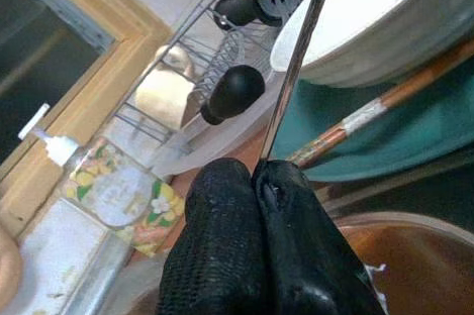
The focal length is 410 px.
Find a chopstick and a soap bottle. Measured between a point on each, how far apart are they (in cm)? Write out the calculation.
Chopstick: pixel (445, 63), depth ≈ 20.4 cm
Soap bottle: pixel (105, 183), depth ≈ 41.6 cm
Offset across the image ≈ 24.0 cm
Depth offset = 41.6 - 20.4 = 21.2 cm
Total distance = √(offset across the image² + depth offset²) = √(24.0² + 21.2²) = 32.0 cm
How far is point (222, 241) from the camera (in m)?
0.07
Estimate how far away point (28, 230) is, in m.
0.48
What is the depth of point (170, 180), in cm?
55.0
